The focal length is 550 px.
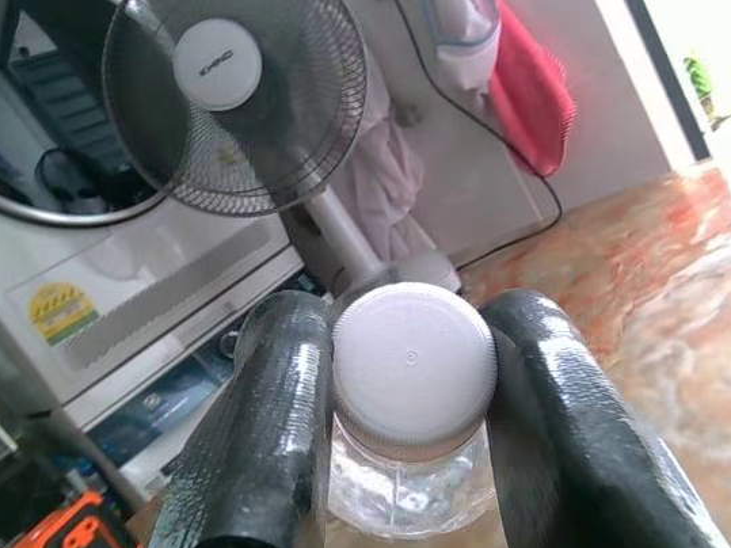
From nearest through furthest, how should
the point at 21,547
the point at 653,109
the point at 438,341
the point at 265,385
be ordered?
the point at 265,385, the point at 438,341, the point at 21,547, the point at 653,109

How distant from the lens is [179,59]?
0.648 m

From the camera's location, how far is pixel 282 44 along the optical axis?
650 millimetres

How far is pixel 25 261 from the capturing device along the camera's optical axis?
0.813 metres

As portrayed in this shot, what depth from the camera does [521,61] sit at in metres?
0.791

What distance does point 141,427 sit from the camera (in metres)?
0.881

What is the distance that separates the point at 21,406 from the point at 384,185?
72.1 cm

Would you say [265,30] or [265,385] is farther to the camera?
[265,30]

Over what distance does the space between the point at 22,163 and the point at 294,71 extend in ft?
1.825

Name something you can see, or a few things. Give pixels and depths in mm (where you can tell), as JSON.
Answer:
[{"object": "washing machine", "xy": [26, 170], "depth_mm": 920}, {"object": "fan", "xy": [235, 91], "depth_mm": 658}, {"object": "clear bottle", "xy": [412, 488]}]

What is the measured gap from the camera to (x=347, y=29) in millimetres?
644

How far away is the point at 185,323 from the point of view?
95.2 centimetres

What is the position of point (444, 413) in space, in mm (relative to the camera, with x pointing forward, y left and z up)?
(85, -12, -22)

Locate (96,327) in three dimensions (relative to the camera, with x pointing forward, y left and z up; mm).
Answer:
(854, 419, -84)

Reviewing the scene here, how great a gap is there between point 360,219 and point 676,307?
0.641 meters

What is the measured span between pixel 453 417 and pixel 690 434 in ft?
0.931

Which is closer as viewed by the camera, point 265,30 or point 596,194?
point 265,30

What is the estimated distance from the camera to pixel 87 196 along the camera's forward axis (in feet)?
3.123
